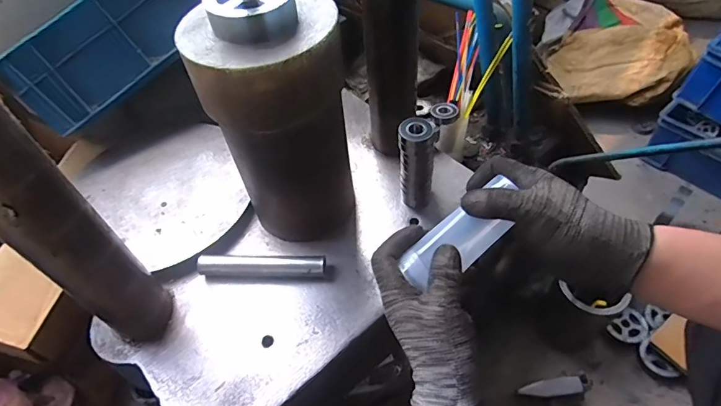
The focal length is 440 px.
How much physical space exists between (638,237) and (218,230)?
441mm

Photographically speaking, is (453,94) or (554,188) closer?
(554,188)

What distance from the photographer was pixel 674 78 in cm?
119.7

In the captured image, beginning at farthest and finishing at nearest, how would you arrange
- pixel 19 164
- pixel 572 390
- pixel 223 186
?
pixel 572 390 > pixel 223 186 > pixel 19 164

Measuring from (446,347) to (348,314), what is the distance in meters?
0.17

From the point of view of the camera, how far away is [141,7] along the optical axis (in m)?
0.61

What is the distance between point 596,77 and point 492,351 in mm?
855

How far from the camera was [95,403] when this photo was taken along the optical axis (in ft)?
2.71

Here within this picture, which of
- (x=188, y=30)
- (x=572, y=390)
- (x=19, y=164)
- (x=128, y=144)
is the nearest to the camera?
(x=19, y=164)

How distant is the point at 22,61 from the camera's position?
22.19 inches

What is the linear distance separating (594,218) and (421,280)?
0.15m

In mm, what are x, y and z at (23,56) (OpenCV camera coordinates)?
(-429, -186, 562)

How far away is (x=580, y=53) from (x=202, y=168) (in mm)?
1182

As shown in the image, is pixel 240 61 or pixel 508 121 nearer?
pixel 240 61

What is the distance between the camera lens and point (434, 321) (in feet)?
1.14

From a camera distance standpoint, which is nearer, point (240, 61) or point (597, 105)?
point (240, 61)

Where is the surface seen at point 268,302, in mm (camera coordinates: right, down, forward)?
(-106, 114, 509)

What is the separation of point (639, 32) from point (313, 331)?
1.33 meters

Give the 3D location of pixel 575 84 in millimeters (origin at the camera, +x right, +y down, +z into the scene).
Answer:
(617, -342, 1273)

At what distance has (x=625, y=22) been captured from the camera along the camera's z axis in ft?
4.31

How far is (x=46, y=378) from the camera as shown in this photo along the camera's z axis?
31.69 inches

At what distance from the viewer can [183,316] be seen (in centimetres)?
50.6

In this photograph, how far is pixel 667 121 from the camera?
1098 mm
